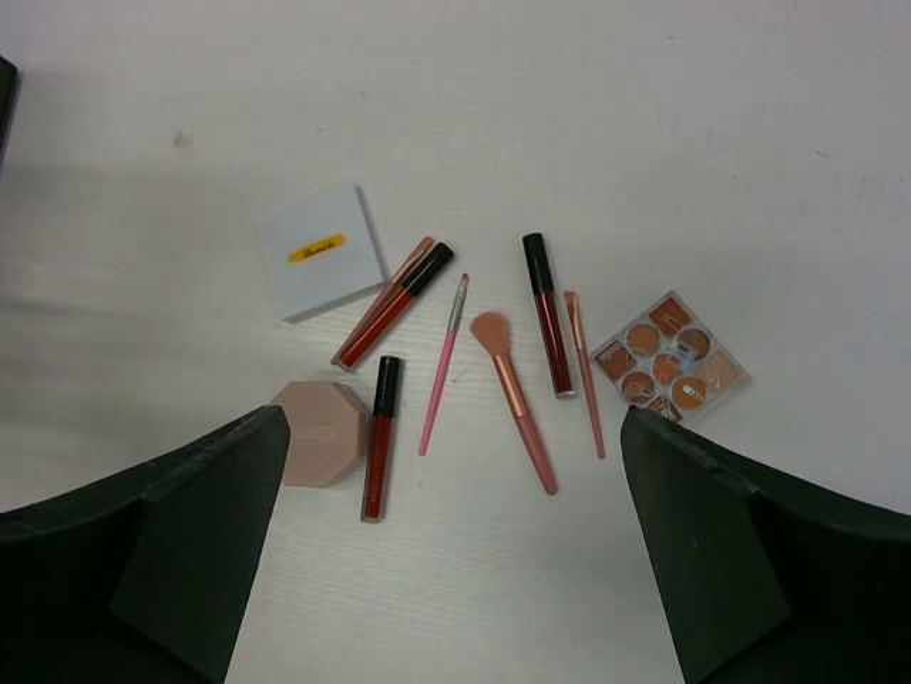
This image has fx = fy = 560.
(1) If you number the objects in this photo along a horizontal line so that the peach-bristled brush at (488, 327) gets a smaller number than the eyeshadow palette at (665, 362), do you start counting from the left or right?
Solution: left
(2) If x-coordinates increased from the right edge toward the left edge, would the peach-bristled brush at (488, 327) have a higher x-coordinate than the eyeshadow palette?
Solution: yes
